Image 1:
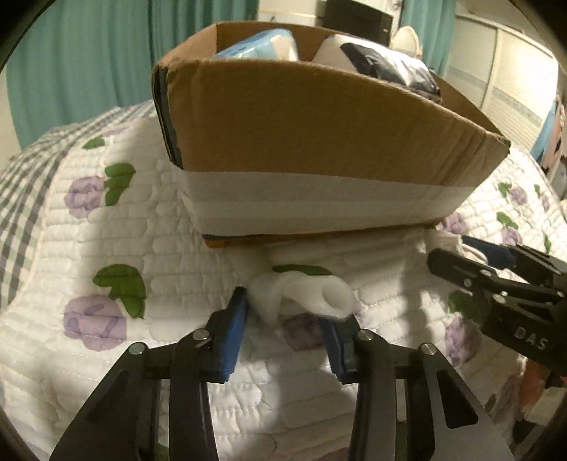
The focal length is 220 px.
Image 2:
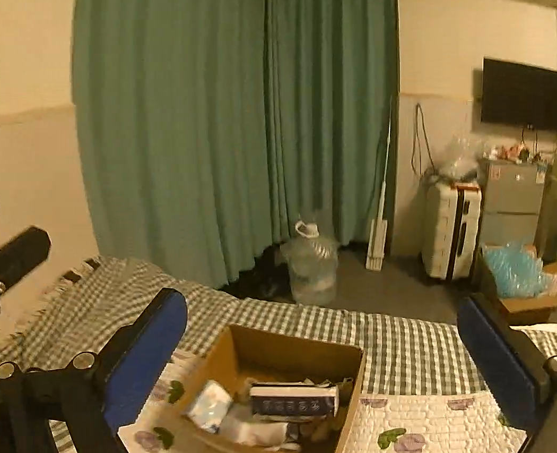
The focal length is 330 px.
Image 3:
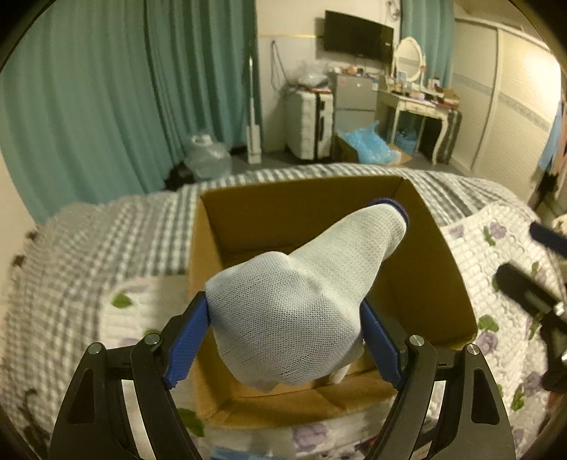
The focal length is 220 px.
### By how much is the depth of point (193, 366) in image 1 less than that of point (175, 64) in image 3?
115.6 cm

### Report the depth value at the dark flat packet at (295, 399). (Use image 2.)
38.6 cm

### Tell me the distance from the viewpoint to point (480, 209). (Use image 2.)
159.9 cm

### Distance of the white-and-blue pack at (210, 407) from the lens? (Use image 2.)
40.4 cm

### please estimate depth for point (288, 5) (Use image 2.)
190.4 cm

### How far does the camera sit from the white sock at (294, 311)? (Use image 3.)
8.7 cm

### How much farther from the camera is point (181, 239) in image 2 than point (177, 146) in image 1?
138.4 cm

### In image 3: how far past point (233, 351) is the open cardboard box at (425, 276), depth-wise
9.0 cm

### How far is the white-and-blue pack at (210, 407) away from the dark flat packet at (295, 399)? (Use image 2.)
12.2 cm

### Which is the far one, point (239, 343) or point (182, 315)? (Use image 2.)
Point (239, 343)

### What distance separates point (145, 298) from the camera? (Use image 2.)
72.8 cm

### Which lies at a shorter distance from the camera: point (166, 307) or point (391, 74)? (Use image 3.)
Point (166, 307)

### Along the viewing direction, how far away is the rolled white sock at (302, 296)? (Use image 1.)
10.0 cm

